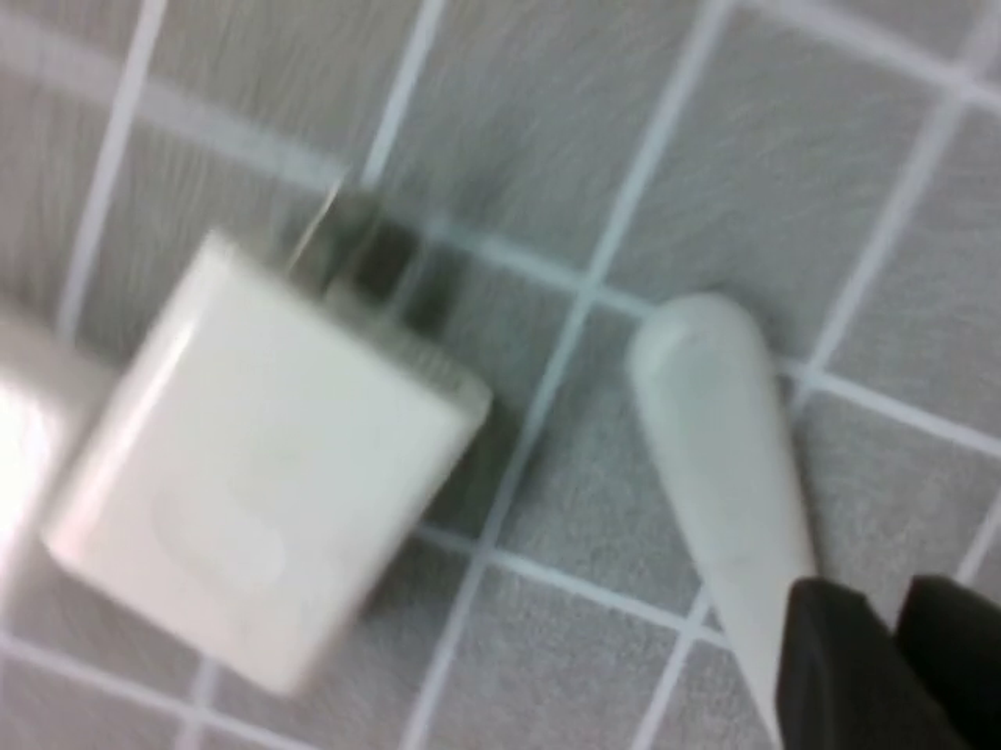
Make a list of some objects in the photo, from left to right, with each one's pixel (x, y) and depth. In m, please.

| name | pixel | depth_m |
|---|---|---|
| white plastic object | [50, 392] | 0.140 |
| white plastic object | [265, 453] | 0.136 |
| white plastic object | [710, 411] | 0.156 |

